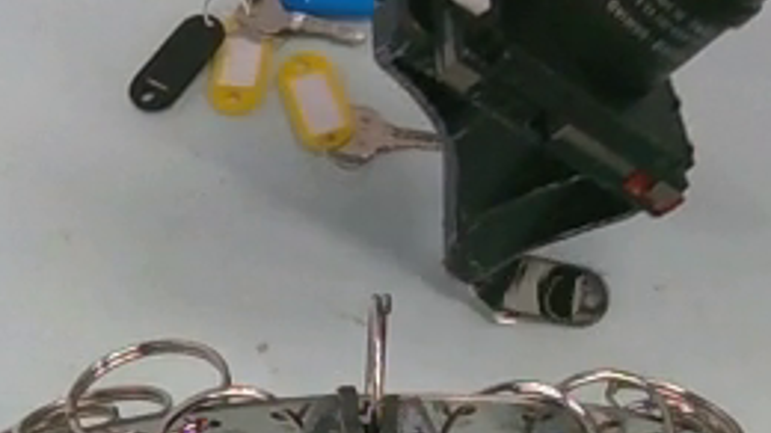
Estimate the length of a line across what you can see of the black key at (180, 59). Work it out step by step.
Actual span: about 4.6 cm
Edges: (139, 109), (211, 23)
Apparent span = sqrt((211 - 139)^2 + (109 - 23)^2) = 112 px
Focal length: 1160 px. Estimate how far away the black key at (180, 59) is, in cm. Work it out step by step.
Depth = focal length * actual span / apparent span = 1160 * 4.6 / 112 = 47.6 cm
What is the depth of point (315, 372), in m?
0.406
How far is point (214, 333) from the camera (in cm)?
41.2
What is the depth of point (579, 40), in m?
0.303
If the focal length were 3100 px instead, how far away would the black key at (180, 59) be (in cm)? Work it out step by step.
Depth = focal length * actual span / apparent span = 3100 * 4.6 / 112 = 127.3 cm
